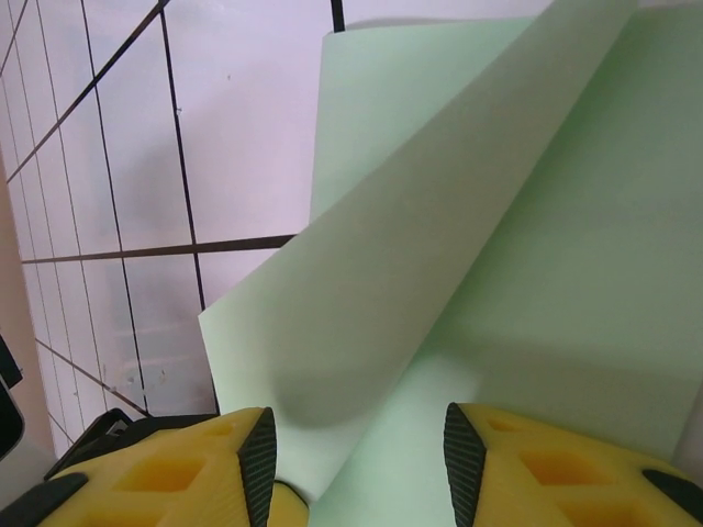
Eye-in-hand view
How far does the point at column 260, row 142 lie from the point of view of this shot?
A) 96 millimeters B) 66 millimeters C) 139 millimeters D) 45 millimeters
C
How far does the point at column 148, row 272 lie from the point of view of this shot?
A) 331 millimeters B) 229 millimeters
B
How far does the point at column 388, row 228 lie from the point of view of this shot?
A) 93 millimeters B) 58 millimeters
A
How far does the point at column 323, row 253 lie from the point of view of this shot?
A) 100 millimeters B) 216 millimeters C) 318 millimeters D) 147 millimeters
A
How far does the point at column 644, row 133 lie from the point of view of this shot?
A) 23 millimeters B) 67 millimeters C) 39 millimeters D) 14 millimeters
B
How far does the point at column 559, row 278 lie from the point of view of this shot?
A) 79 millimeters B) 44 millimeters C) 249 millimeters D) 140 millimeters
A
